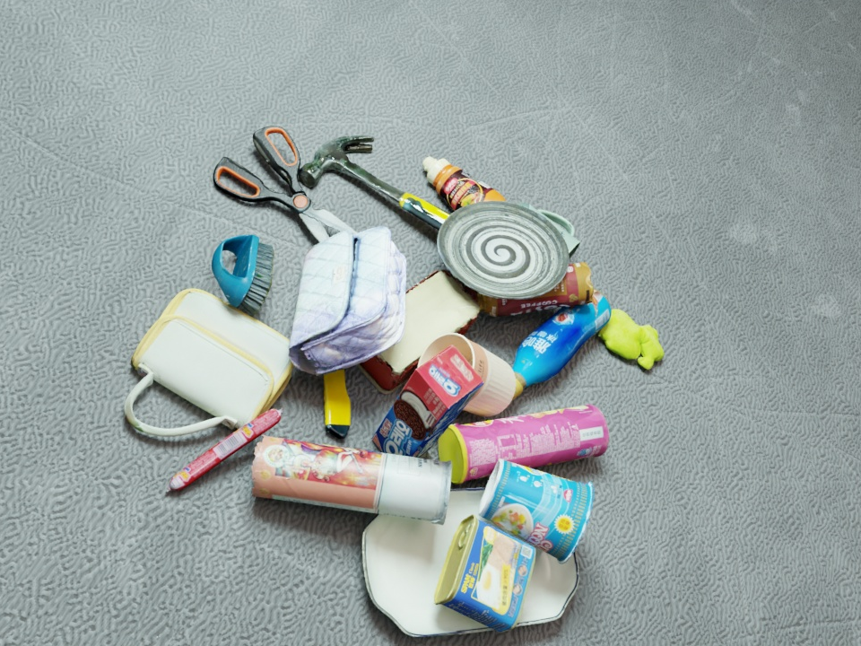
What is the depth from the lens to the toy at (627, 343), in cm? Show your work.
Opposite edges: (605, 325), (663, 356)
True span across the view ≈ 9.6 cm
Apparent span = √((663 − 605)² + (356 − 325)²) = 66 px
Focal length ≈ 820 px
Depth = focal length × true span / apparent span = 820 × 9.6 / 66 = 119.3 cm
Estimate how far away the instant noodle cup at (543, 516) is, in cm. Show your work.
Opposite edges: (484, 489), (586, 526)
True span across the view ≈ 12.4 cm
Apparent span = √((586 − 484)² + (526 − 489)²) = 109 px
Depth = focal length × true span / apparent span = 820 × 12.4 / 109 = 93.3 cm
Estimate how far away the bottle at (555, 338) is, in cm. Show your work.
Opposite edges: (608, 301), (515, 395)
True span across the view ≈ 18.0 cm
Apparent span = √((608 − 515)² + (395 − 301)²) = 132 px
Depth = focal length × true span / apparent span = 820 × 18.0 / 132 = 111.8 cm
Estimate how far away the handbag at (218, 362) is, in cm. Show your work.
Opposite edges: (131, 364), (291, 364)
True span across the view ≈ 18.5 cm
Apparent span = 291 − 131 = 160 px
Depth = focal length × true span / apparent span = 820 × 18.5 / 160 = 94.8 cm
